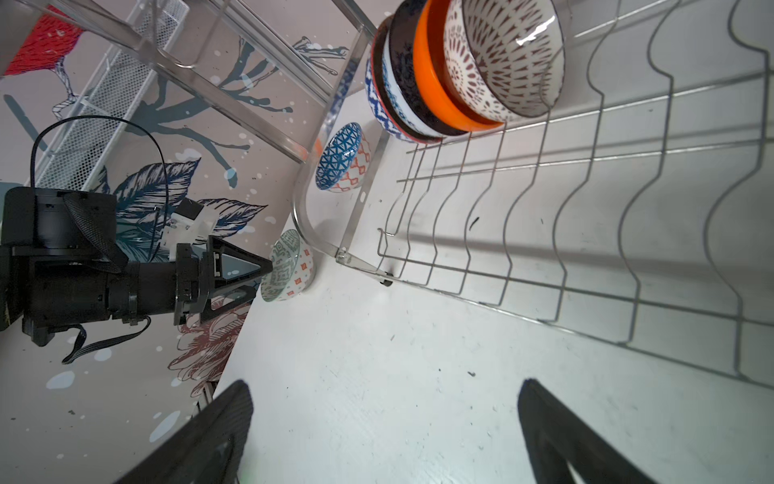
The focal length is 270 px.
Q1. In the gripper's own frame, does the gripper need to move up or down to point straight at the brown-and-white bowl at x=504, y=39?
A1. It's up in the gripper's frame.

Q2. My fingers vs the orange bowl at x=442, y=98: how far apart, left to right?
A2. Best guess: 4.6 centimetres to the right.

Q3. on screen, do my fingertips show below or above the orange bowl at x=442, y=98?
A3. The fingertips appear below the orange bowl at x=442, y=98 in the 2D image.

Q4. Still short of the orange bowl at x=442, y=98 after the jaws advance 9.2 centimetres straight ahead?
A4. yes

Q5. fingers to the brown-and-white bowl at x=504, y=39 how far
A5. roughly 28.2 centimetres

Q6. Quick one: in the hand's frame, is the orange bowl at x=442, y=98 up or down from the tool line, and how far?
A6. Offset is 8.4 centimetres up.

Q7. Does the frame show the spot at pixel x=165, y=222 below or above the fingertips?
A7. The spot at pixel x=165, y=222 appears above the fingertips in the frame.

